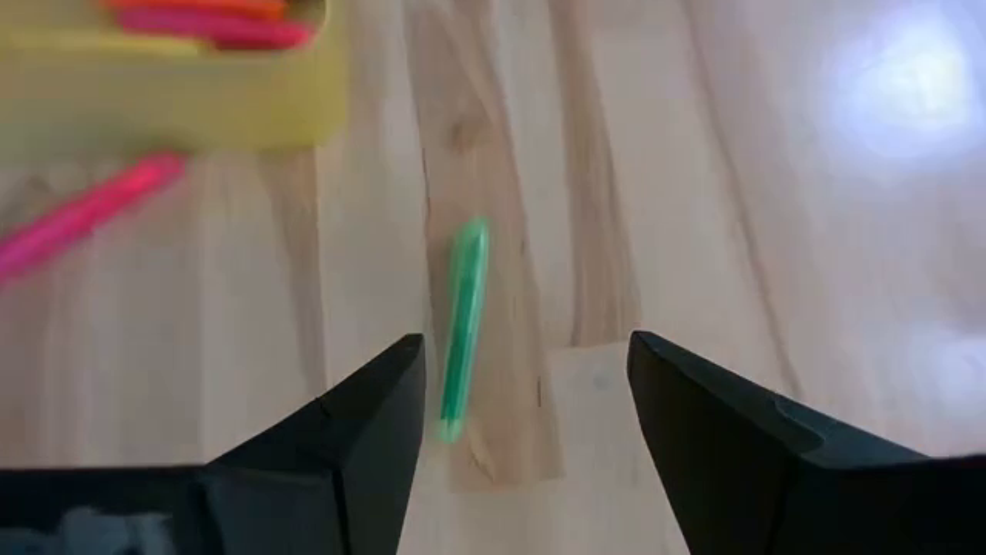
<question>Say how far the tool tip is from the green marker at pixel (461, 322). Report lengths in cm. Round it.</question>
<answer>9 cm in a straight line.</answer>
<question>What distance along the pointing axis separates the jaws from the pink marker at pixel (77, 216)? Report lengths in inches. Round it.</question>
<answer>Roughly 4 in.</answer>
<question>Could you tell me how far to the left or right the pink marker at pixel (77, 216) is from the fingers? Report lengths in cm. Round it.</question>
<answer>It's 18 cm to the left.</answer>
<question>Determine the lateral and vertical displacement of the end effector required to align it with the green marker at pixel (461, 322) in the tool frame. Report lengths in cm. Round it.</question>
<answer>It's 2 cm to the left and 3 cm down in the gripper's frame.</answer>
